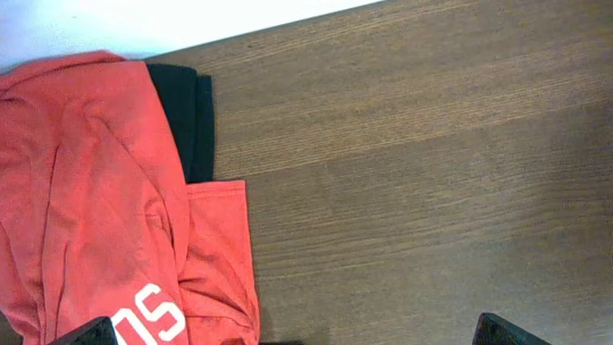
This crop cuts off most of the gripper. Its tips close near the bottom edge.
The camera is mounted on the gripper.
the red cloth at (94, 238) L/R of the gripper = Left
remaining gripper advance to the red cloth = 9 in
